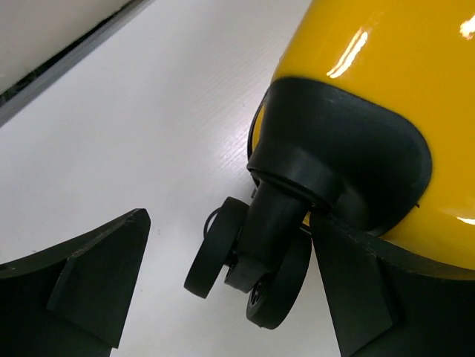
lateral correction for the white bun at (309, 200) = not in view
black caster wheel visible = 1
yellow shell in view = 1
